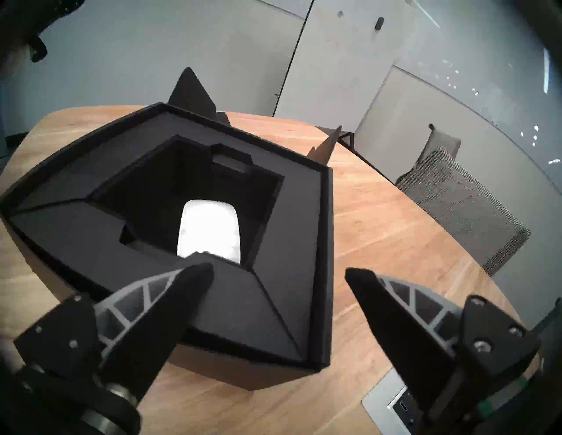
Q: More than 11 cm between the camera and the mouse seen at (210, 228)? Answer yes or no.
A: yes
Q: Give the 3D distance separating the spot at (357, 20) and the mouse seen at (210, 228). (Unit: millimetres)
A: 2217
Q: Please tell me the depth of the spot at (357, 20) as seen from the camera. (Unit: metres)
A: 1.520
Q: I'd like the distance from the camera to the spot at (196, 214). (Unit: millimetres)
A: 218
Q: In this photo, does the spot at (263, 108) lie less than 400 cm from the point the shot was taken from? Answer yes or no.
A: yes
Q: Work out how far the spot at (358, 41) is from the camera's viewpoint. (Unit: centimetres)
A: 168.5
